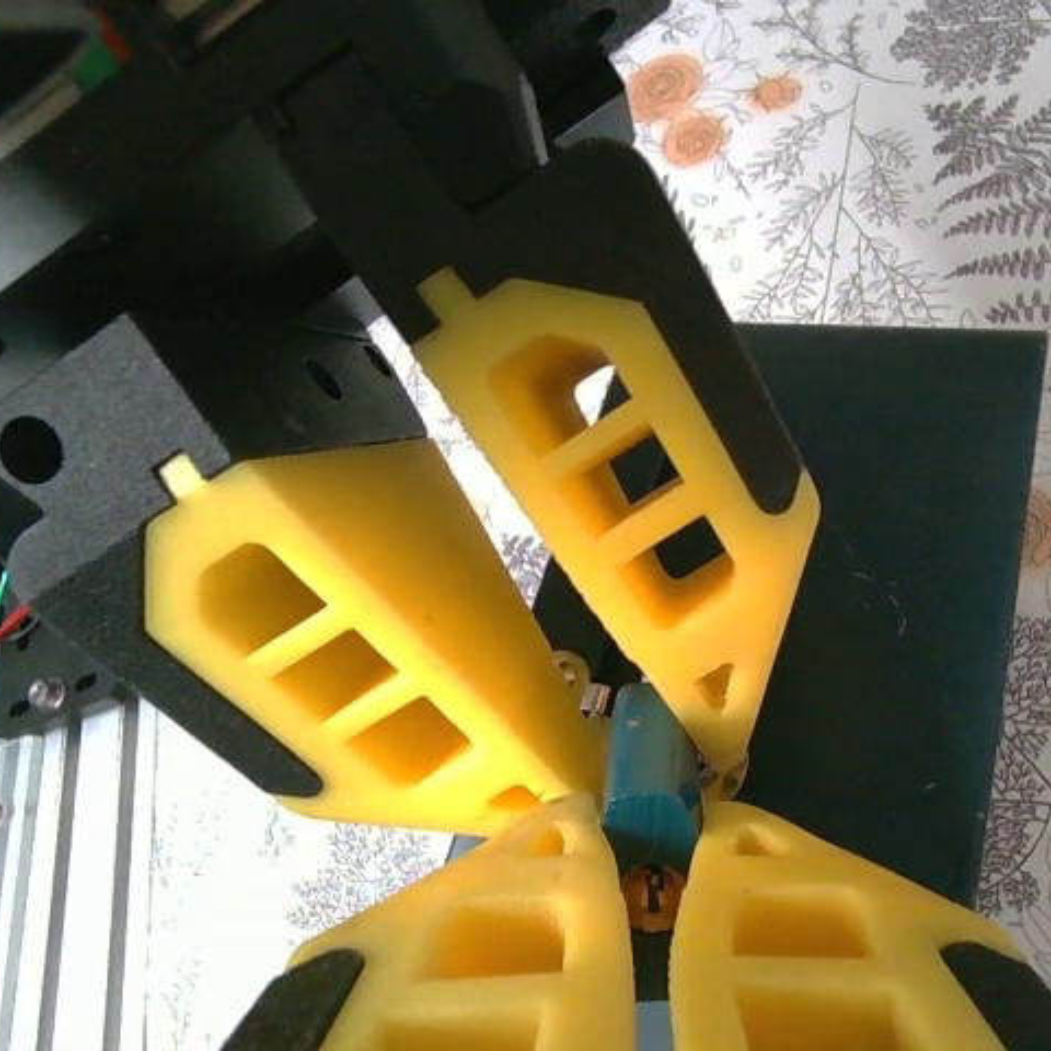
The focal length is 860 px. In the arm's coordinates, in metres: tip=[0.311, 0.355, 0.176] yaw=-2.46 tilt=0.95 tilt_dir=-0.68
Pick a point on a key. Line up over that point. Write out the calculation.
Key: pixel (644, 890)
Where the gripper would land: (814, 908)
Gap right in the image ≈ 0.003 m
Gap up in the image ≈ -0.005 m, after correcting for the viewing angle (in raw pixels, the point is above the landing spot)
Image right, in the arm's axes = (cos(yaw), sin(yaw)) = (cos(-2.46), sin(-2.46)) = (-0.777, -0.630)
Image up, in the arm's axes = (-sin(yaw), cos(yaw)) = (0.630, -0.777)
Move = gap right × image right + gap up × image up = 0.003 × (-0.777, -0.630) + (-0.005) × (0.630, -0.777) = (-0.005, 0.002) m
Goal = tip + move = (0.311, 0.355) + (-0.005, 0.002) = (0.306, 0.357) m
Length of the move = √((-0.005)² + 0.002²) = 0.005 m
Lined up to begin with (within 0.02 m)? 0.005 < 0.02, so yes
